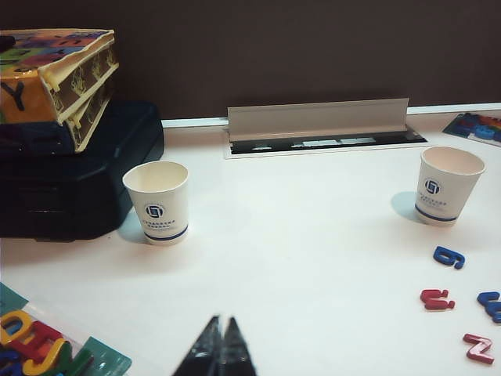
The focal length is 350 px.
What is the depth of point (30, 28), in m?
0.602
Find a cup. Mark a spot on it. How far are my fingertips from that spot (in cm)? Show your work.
Where the fingertips would meet: pixel (222, 331), depth ≈ 9.5 cm
Cup: pixel (155, 184), depth ≈ 44.0 cm
Ahead = object depth - fingertip depth = 44.0 - 9.5 = 34.5 cm
Right of the fingertips ≈ -11.7 cm
Down from the fingertips ≈ -4.4 cm
Distance = √(ahead² + right² + down²) = √(34.5² + (-11.7)² + (-4.4)²) = 36.7 cm
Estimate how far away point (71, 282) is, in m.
0.390
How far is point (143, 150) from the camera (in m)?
0.533
